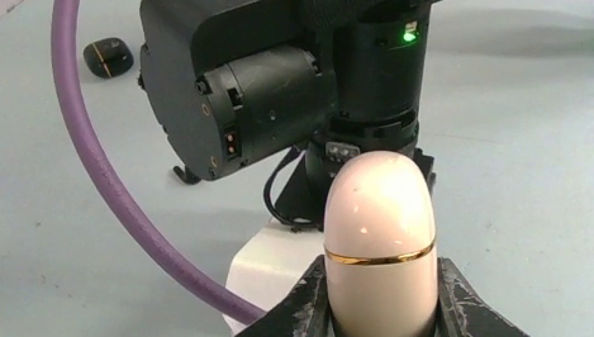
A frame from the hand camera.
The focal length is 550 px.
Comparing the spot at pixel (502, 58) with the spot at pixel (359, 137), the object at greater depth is the spot at pixel (502, 58).
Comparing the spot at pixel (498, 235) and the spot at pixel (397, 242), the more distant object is the spot at pixel (498, 235).
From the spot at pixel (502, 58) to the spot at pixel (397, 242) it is 497 millimetres.
